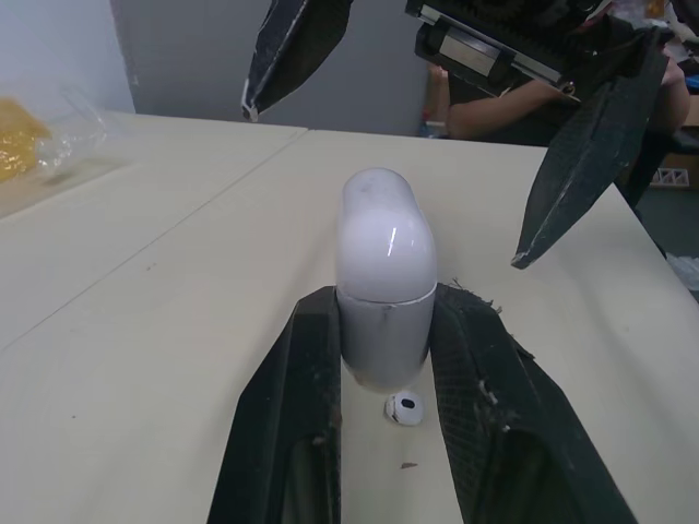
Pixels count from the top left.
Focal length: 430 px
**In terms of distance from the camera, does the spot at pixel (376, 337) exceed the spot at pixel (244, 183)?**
No

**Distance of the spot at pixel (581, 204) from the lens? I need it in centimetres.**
Approximately 9.8 centimeters

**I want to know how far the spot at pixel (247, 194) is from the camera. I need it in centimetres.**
Approximately 42.2 centimeters

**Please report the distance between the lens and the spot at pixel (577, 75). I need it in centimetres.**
Approximately 12.6 centimeters

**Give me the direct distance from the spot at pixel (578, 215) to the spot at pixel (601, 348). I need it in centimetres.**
Approximately 17.6 centimeters

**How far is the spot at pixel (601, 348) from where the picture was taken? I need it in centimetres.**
Approximately 23.9 centimeters

